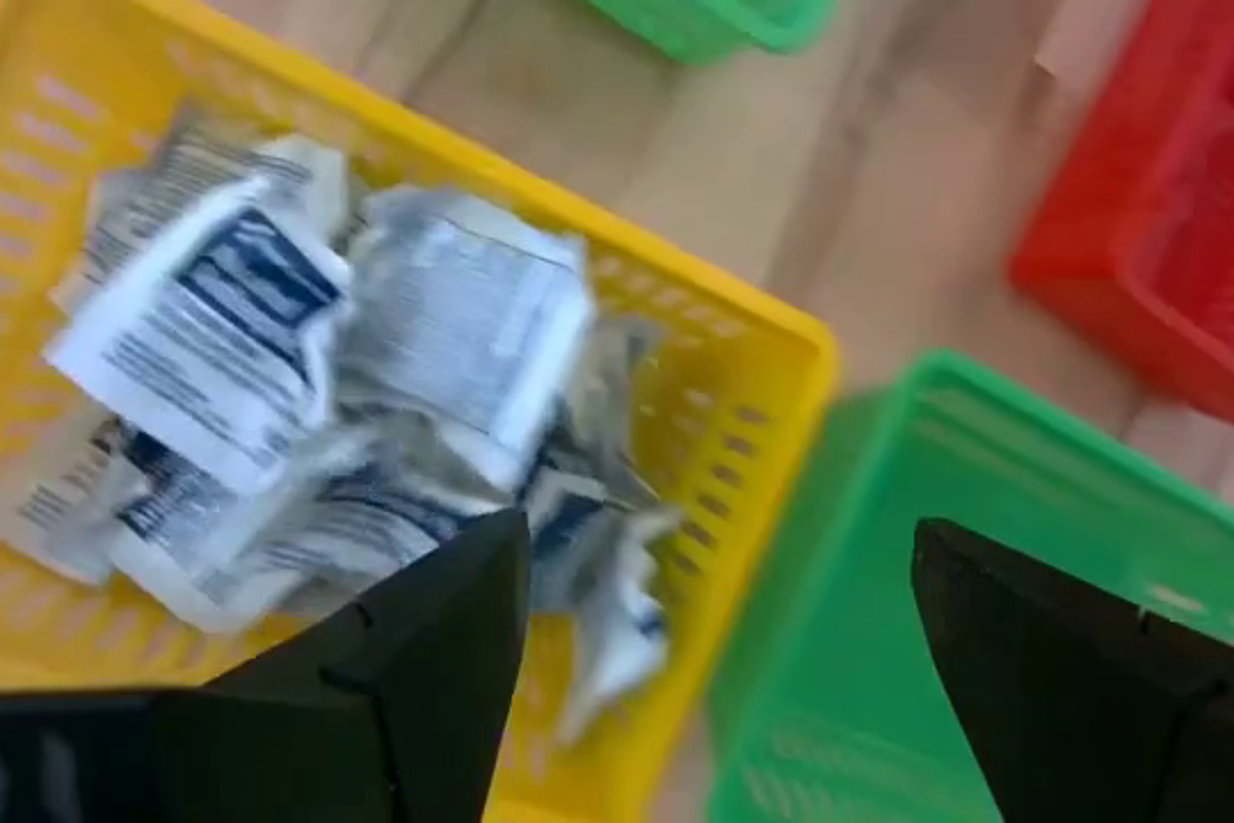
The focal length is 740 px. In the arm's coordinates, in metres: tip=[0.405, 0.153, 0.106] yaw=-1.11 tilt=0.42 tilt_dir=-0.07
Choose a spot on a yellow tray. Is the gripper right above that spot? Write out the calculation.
Yellow tray: pixel (67, 76)
Spot straight below the gripper: (645, 501)
Gap right in the picture ≈ -0.108 m
Gap up in the picture ≈ 0.079 m
Picture right, in the arm's axes = (cos(yaw), sin(yaw)) = (cos(-1.11), sin(-1.11)) = (0.445, -0.896)
Picture up, in the arm's axes = (-sin(yaw), cos(yaw)) = (0.896, 0.445)
Move = gap right · picture right + gap up · picture up = -0.108 · (0.445, -0.896) + 0.079 · (0.896, 0.445) = (0.023, 0.132) m
Target = tip + move = (0.405, 0.153) + (0.023, 0.132) = (0.428, 0.285) m
Distance to move = √(0.023² + 0.132²) = 0.134 m
Lined up (within 0.02 m)? 0.134 ≥ 0.02, so no
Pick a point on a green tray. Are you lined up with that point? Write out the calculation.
Green tray: pixel (949, 446)
Spot straight below the gripper: (645, 501)
Gap right in the picture ≈ 0.096 m
Gap up in the picture ≈ 0.011 m
Picture right, in the arm's axes = (cos(yaw), sin(yaw)) = (cos(-1.11), sin(-1.11)) = (0.445, -0.896)
Picture up, in the arm's axes = (-sin(yaw), cos(yaw)) = (0.896, 0.445)
Move = gap right · picture right + gap up · picture up = 0.096 · (0.445, -0.896) + 0.011 · (0.896, 0.445) = (0.053, -0.081) m
Target = tip + move = (0.405, 0.153) + (0.053, -0.081) = (0.458, 0.072) m
Distance to move = √(0.053² + (-0.081)²) = 0.097 m
Lined up (within 0.02 m)? 0.097 ≥ 0.02, so no
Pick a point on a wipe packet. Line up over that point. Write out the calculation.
Wipe packet: pixel (193, 346)
Spot straight below the gripper: (645, 501)
Gap right in the picture ≈ -0.085 m
Gap up in the picture ≈ 0.032 m
Picture right, in the arm's axes = (cos(yaw), sin(yaw)) = (cos(-1.11), sin(-1.11)) = (0.445, -0.896)
Picture up, in the arm's axes = (-sin(yaw), cos(yaw)) = (0.896, 0.445)
Move = gap right · picture right + gap up · picture up = -0.085 · (0.445, -0.896) + 0.032 · (0.896, 0.445) = (-0.009, 0.090) m
Target = tip + move = (0.405, 0.153) + (-0.009, 0.090) = (0.396, 0.243) m
Distance to move = √((-0.009)² + 0.090²) = 0.090 m
Lined up already (within 0.02 m)? 0.090 ≥ 0.02, so no
